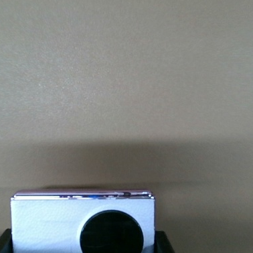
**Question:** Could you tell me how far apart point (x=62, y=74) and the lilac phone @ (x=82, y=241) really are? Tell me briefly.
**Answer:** approx 99mm

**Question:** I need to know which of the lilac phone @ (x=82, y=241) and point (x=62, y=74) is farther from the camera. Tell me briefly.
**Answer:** Looks like point (x=62, y=74).

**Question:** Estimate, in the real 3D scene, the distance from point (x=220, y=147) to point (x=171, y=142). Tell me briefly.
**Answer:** About 33mm, straight-line.

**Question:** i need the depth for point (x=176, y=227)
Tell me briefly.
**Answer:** About 174mm from the camera.

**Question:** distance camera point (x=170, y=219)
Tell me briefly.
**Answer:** The depth is 173mm.

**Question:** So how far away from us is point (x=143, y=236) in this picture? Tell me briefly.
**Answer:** Around 128mm.

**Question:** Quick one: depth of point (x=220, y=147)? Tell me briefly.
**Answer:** It's about 176mm away.

